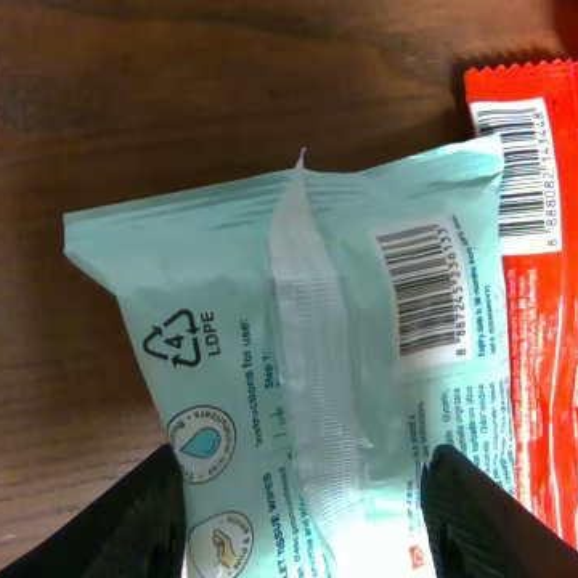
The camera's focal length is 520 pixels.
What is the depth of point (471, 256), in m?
0.099
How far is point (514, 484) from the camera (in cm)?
11.0
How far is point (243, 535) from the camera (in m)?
0.091
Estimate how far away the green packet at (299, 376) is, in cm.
9.8
